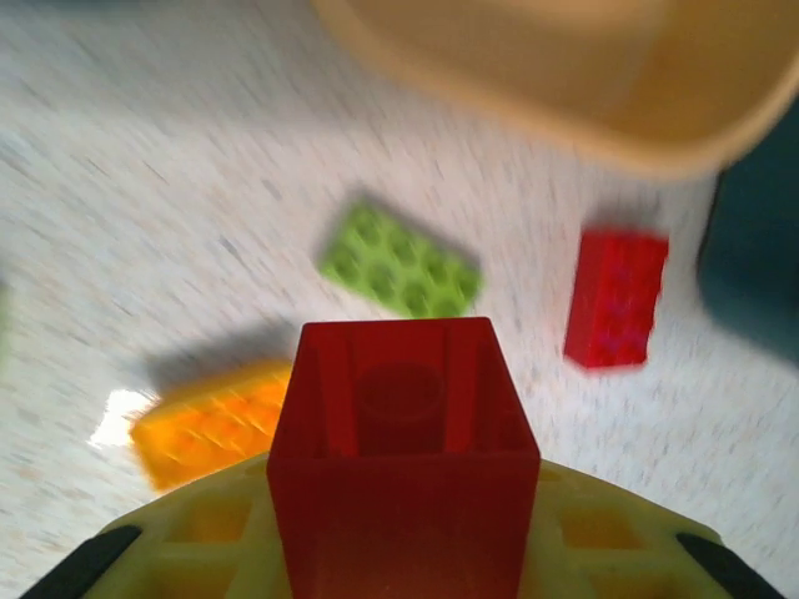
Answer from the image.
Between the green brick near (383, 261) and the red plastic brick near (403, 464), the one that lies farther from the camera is the green brick.
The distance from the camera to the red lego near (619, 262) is 8.1 inches.
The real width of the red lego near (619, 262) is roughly 1.4 inches.
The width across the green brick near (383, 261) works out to 1.2 inches.
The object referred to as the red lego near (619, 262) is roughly 2.4 inches long.
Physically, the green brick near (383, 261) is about 2.4 inches in length.
